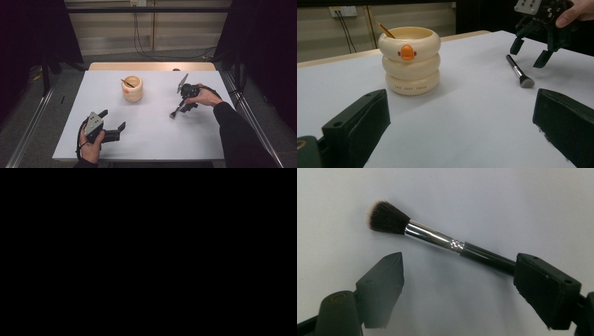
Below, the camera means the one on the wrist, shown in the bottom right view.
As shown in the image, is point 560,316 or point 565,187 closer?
point 560,316

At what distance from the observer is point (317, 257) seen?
13.1cm

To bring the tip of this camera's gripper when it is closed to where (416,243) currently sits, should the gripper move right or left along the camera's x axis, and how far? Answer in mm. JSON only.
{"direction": "left", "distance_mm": 33}

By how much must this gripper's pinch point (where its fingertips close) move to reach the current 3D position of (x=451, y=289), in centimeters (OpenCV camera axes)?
(-0.3, 2.3, 1.4)

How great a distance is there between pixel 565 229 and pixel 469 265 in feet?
0.27

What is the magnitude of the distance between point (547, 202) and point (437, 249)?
0.10 metres

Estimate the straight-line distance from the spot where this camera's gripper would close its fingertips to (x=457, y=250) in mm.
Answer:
10

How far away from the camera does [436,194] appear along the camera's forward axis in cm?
12.4

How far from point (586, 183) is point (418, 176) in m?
0.13

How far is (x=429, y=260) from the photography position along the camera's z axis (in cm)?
12.6

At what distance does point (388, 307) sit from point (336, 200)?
0.361 ft

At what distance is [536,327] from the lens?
125 mm

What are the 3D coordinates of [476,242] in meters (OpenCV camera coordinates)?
(0.026, -0.008, 0.124)

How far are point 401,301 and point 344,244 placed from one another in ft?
0.23

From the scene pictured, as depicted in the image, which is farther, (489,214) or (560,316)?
(489,214)

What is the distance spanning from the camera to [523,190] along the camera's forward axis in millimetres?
121

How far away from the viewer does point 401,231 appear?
11.5 centimetres

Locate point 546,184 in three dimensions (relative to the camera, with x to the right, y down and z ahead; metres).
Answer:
(0.080, -0.054, 0.120)

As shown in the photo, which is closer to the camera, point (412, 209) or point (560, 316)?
point (560, 316)

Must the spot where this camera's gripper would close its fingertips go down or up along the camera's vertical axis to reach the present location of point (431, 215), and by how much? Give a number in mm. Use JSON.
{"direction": "up", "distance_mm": 38}

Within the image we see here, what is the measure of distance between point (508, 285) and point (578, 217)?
7.7 centimetres

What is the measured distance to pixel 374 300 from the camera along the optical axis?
0.06 meters

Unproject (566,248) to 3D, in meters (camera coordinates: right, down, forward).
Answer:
(0.098, -0.003, 0.121)

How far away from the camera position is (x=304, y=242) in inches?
5.14

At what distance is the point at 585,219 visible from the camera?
0.393 feet
